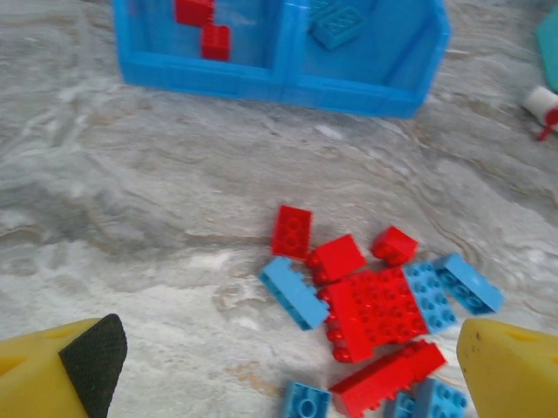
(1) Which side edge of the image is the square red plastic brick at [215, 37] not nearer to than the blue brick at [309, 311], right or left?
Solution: right
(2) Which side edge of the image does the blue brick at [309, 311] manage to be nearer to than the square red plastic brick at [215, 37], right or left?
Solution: right
